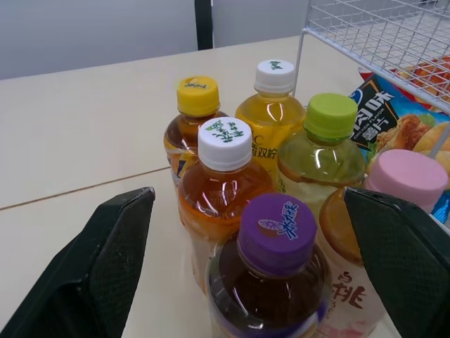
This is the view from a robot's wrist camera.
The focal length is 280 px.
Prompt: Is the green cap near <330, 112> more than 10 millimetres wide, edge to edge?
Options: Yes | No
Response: Yes

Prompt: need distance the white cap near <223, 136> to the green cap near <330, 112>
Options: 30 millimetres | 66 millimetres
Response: 66 millimetres

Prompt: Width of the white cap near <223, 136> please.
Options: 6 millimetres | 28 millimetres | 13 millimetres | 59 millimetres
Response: 28 millimetres

